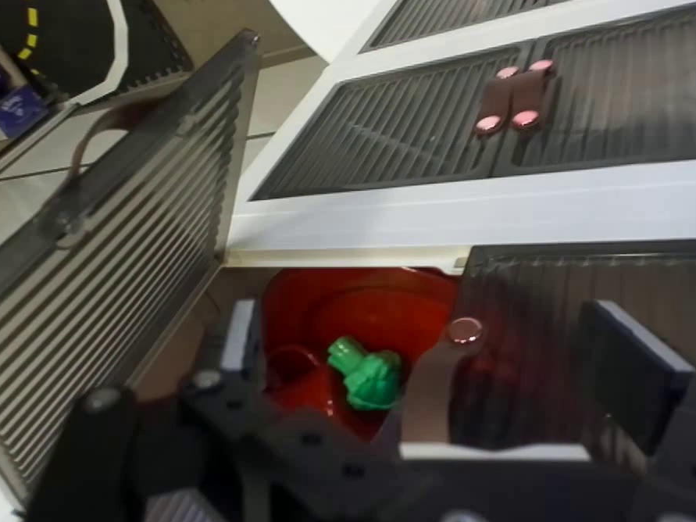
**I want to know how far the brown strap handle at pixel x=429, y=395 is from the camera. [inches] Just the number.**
9.4

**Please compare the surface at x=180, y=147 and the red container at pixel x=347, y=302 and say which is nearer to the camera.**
surface at x=180, y=147

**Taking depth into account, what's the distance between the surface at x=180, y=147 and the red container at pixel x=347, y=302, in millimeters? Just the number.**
208

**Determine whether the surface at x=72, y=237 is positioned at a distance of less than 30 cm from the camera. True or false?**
True

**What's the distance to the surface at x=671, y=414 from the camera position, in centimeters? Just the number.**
12.8

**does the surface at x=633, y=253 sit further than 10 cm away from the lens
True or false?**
True

